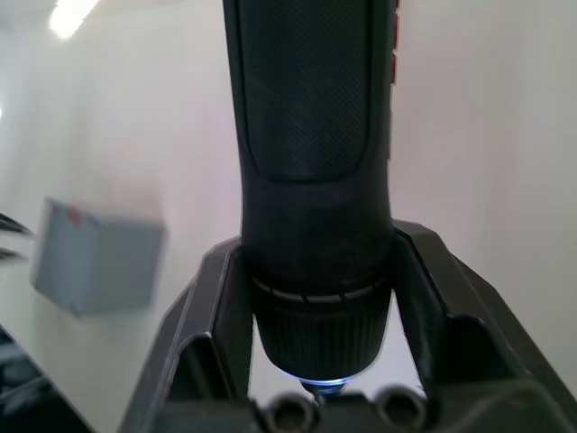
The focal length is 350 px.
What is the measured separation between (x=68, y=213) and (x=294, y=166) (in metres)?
0.22

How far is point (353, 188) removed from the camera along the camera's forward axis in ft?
0.22

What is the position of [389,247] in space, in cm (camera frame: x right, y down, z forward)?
(2.2, 0.7, 7.8)

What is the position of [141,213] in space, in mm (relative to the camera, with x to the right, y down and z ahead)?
(-109, -1, 265)

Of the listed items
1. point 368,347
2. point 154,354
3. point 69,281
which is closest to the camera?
point 154,354

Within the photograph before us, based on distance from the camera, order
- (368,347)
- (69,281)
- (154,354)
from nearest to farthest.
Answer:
(154,354)
(368,347)
(69,281)

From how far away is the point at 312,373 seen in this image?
8.8 cm

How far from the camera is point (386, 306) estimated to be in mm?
86

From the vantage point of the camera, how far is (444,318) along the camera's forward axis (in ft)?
0.20

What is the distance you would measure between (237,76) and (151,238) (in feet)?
0.70

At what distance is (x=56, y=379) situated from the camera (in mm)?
292

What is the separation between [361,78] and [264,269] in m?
0.04

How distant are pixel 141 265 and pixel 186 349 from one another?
214 millimetres

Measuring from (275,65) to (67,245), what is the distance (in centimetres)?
22.1

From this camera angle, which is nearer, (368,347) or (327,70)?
(327,70)

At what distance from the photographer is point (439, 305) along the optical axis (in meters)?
0.06

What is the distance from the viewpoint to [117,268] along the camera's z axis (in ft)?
0.79

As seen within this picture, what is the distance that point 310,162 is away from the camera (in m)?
0.07

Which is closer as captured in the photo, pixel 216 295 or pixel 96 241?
pixel 216 295

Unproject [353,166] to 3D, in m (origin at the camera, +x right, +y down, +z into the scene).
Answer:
(0.012, -0.009, 0.067)

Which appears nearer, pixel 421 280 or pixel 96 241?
pixel 421 280

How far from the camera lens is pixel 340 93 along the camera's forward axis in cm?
6.2

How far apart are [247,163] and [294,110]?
0.02m
